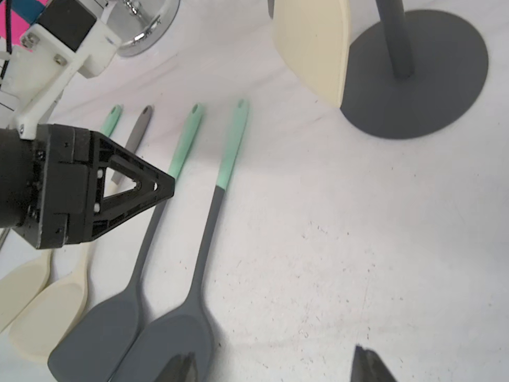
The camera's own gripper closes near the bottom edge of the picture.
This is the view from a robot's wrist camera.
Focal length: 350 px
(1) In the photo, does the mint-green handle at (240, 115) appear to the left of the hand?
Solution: yep
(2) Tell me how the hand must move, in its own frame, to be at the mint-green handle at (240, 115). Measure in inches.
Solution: left by 1.5, down by 1.8 and forward by 13.5
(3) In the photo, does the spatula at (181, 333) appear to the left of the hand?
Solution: yep
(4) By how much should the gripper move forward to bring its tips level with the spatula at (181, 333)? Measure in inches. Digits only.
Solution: 6.7
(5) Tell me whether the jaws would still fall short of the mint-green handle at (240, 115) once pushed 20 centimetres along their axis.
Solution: yep
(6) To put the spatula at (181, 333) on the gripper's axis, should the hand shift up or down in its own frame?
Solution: down
